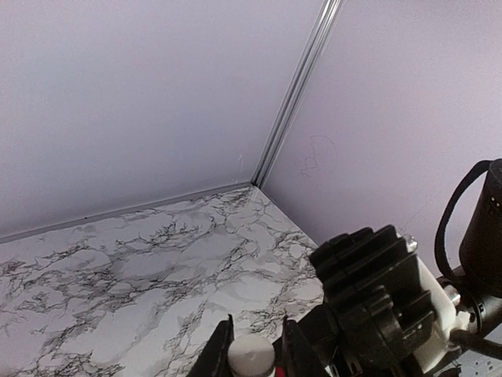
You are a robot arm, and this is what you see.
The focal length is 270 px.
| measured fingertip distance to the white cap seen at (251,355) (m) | 0.014 |
